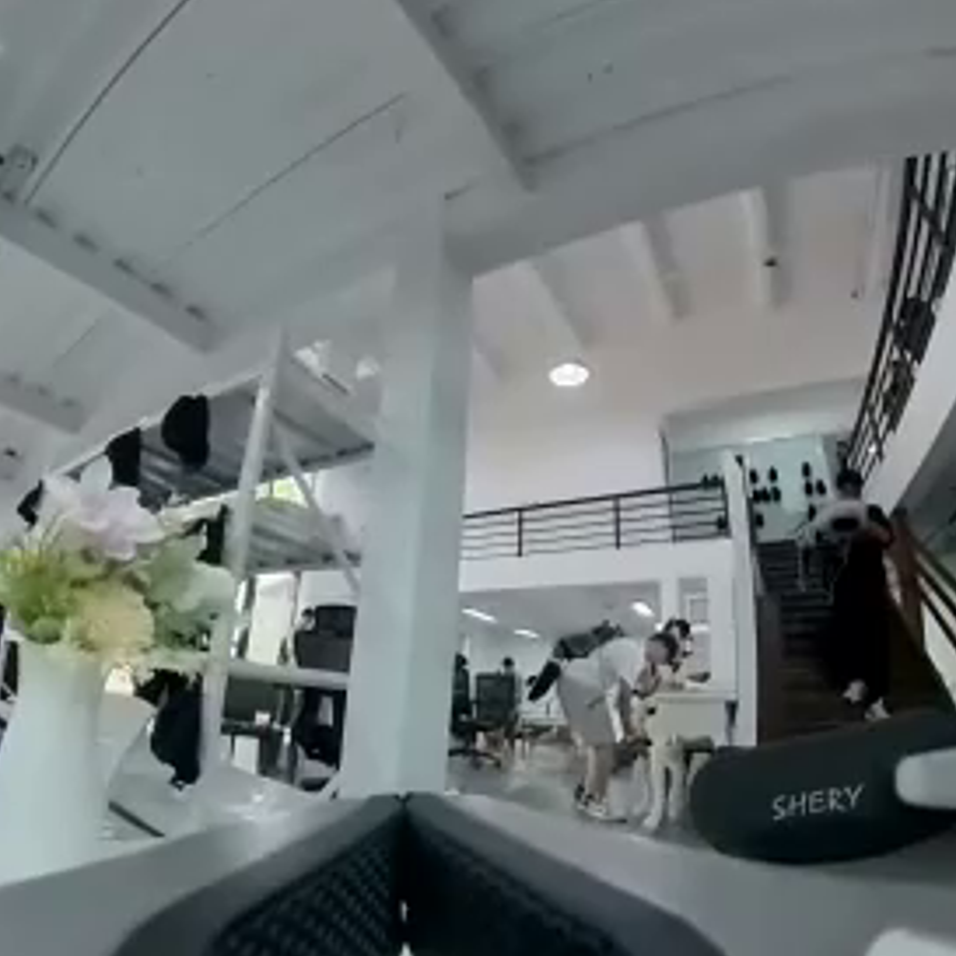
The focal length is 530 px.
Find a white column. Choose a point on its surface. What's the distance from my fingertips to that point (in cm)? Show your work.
Where the fingertips would meet: pixel (439, 781), depth ≈ 11.0 cm
White column: pixel (411, 495), depth ≈ 160.1 cm
Forward = object depth − fingertip depth = 160.1 − 11.0 = 149.1 cm
Right of the fingertips ≈ 1.7 cm
Down from the fingertips ≈ -18.6 cm
Straight-line distance = √(forward² + right² + down²) = √(149.1² + 1.7² + (-18.6)²) = 150.3 cm
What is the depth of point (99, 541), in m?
0.359
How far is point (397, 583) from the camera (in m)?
1.533
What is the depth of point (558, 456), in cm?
762.7
